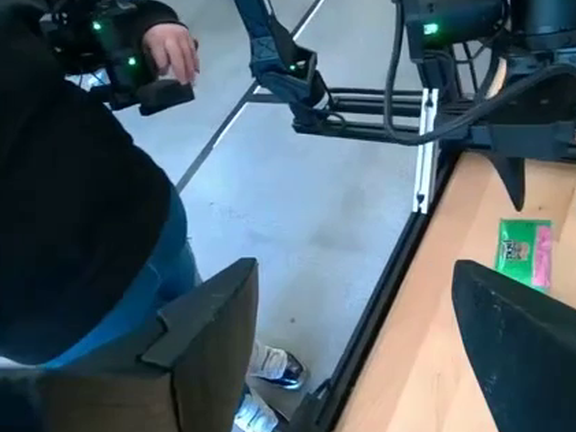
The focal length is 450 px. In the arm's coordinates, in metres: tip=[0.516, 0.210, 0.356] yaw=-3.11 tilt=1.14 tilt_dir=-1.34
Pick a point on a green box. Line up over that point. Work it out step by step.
Green box: at (523, 253)
Spot straight below the gripper: below the image
Error right in the image: about 0.061 m
Error up in the image: about 0.144 m
Image right, in the arm's axes = (cos(yaw), sin(yaw)) = (cos(-3.11), sin(-3.11)) = (-1.000, -0.032)
Image up, in the arm's axes = (-sin(yaw), cos(yaw)) = (0.032, -1.000)
Move = error right * image right + error up * image up = 0.061 * (-1.000, -0.032) + 0.144 * (0.032, -1.000) = (-0.056, -0.146) m
Target = tip + move = (0.516, 0.210) + (-0.056, -0.146) = (0.460, 0.064) m
Distance to move = sqrt((-0.056)^2 + (-0.146)^2) = 0.156 m
Lined up before the move (within 0.02 m)? 0.156 >= 0.02, so no
